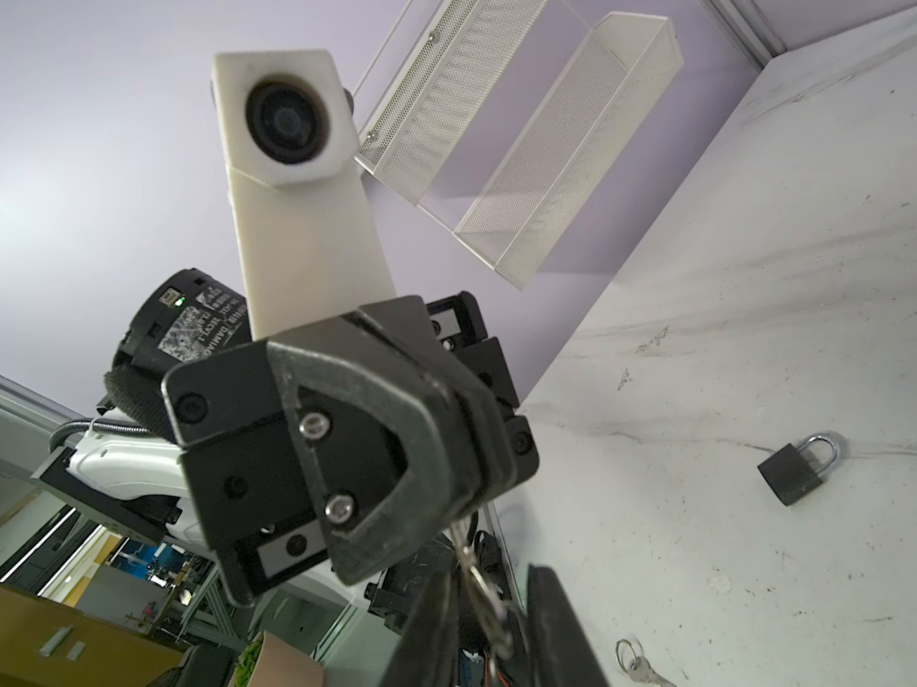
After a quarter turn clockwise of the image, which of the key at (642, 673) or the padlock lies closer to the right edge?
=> The padlock.
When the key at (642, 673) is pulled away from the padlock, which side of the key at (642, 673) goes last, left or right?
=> Right.
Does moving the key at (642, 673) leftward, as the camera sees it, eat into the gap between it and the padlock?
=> No.
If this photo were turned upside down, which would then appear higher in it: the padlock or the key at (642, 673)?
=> The key.
